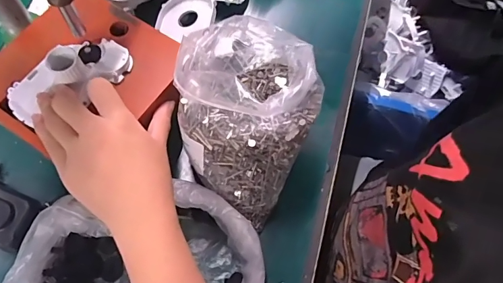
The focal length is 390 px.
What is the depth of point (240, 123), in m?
0.288
